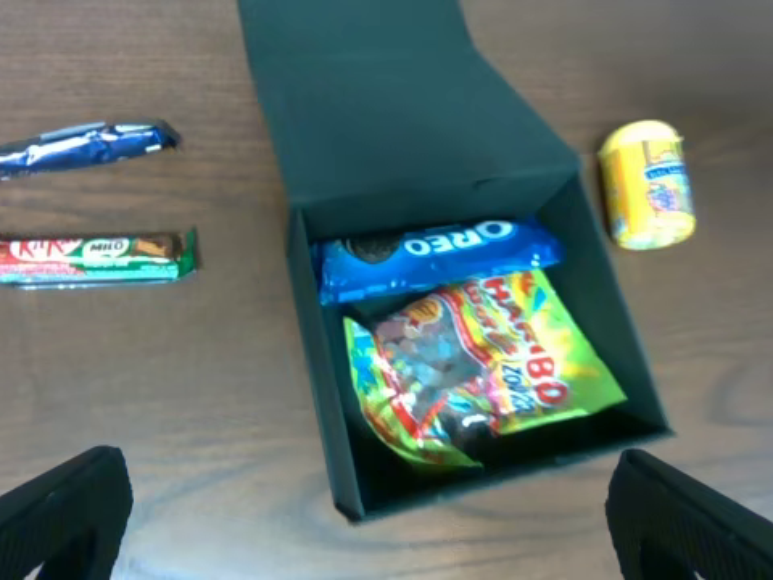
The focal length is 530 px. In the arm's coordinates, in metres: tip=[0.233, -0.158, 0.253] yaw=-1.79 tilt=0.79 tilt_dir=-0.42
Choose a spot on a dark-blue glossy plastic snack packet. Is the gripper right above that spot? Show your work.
Dark-blue glossy plastic snack packet: at (94, 144)
Where the gripper would land: (284, 463)
Offset right in the picture ≈ -0.142 m
Offset up in the picture ≈ 0.205 m
Picture right, in the arm's axes = (cos(yaw), sin(yaw)) = (cos(-1.79), sin(-1.79)) = (-0.217, -0.976)
Picture up, in the arm's axes = (-sin(yaw), cos(yaw)) = (0.976, -0.217)
Move = offset right * picture right + offset up * picture up = -0.142 * (-0.217, -0.976) + 0.205 * (0.976, -0.217) = (0.231, 0.094) m
New position = tip + move = (0.233, -0.158) + (0.231, 0.094) = (0.464, -0.064) m
Length of the move = sqrt(0.231^2 + 0.094^2) = 0.249 m
Lined up (within 0.02 m)? 0.249 >= 0.02, so no
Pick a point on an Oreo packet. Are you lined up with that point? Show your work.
Oreo packet: at (372, 266)
Where the gripper would land: (284, 463)
Offset right in the picture ≈ 0.048 m
Offset up in the picture ≈ 0.122 m
Picture right, in the arm's axes = (cos(yaw), sin(yaw)) = (cos(-1.79), sin(-1.79)) = (-0.217, -0.976)
Picture up, in the arm's axes = (-sin(yaw), cos(yaw)) = (0.976, -0.217)
Move = offset right * picture right + offset up * picture up = 0.048 * (-0.217, -0.976) + 0.122 * (0.976, -0.217) = (0.109, -0.073) m
New position = tip + move = (0.233, -0.158) + (0.109, -0.073) = (0.342, -0.231) m
Length of the move = sqrt(0.109^2 + (-0.073)^2) = 0.131 m
Lined up (within 0.02 m)? 0.131 >= 0.02, so no
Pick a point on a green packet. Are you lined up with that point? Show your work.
Green packet: at (477, 364)
Where the gripper would land: (284, 463)
Offset right in the picture ≈ 0.121 m
Offset up in the picture ≈ 0.063 m
Picture right, in the arm's axes = (cos(yaw), sin(yaw)) = (cos(-1.79), sin(-1.79)) = (-0.217, -0.976)
Picture up, in the arm's axes = (-sin(yaw), cos(yaw)) = (0.976, -0.217)
Move = offset right * picture right + offset up * picture up = 0.121 * (-0.217, -0.976) + 0.063 * (0.976, -0.217) = (0.035, -0.132) m
New position = tip + move = (0.233, -0.158) + (0.035, -0.132) = (0.268, -0.290) m
Length of the move = sqrt(0.035^2 + (-0.132)^2) = 0.137 m
Lined up (within 0.02 m)? 0.137 >= 0.02, so no
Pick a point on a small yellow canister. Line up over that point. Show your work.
Small yellow canister: at (653, 218)
Where the gripper would land: (284, 463)
Offset right in the picture ≈ 0.258 m
Offset up in the picture ≈ 0.173 m
Picture right, in the arm's axes = (cos(yaw), sin(yaw)) = (cos(-1.79), sin(-1.79)) = (-0.217, -0.976)
Picture up, in the arm's axes = (-sin(yaw), cos(yaw)) = (0.976, -0.217)
Move = offset right * picture right + offset up * picture up = 0.258 * (-0.217, -0.976) + 0.173 * (0.976, -0.217) = (0.113, -0.289) m
New position = tip + move = (0.233, -0.158) + (0.113, -0.289) = (0.346, -0.447) m
Length of the move = sqrt(0.113^2 + (-0.289)^2) = 0.310 m
Lined up before moving (within 0.02 m)? 0.310 >= 0.02, so no
